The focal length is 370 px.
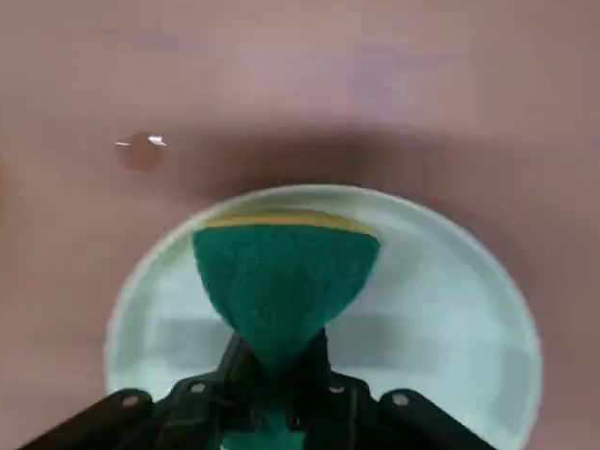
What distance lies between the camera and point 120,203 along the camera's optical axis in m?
0.159

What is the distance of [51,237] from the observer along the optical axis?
165 mm

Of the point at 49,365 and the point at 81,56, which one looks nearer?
the point at 81,56

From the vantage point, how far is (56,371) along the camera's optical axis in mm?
185

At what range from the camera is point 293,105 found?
0.144 metres

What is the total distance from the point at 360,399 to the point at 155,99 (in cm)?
13.1

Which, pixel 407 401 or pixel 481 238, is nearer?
pixel 407 401

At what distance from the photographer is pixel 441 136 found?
0.469 ft

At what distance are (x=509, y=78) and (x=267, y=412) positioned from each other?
0.479 feet

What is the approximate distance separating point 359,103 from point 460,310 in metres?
0.097

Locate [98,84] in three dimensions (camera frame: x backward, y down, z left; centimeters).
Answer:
(-14.6, -5.5, 7.9)

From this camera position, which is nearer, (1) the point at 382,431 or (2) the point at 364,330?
(1) the point at 382,431

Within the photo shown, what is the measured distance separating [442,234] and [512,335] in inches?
2.11

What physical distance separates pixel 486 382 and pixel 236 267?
125 mm

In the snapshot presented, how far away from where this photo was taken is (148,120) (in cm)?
14.9

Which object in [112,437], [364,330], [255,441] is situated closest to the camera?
[112,437]

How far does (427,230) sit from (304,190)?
0.166ft

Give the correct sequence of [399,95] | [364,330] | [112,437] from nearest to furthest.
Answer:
[112,437] → [399,95] → [364,330]

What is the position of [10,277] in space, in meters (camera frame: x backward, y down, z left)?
(-0.172, 0.025, 0.136)

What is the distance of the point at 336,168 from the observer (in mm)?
149

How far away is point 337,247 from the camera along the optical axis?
129 mm

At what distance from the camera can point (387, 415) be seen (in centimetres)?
9.4

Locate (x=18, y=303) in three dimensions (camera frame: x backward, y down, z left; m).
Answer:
(-0.176, 0.037, 0.135)
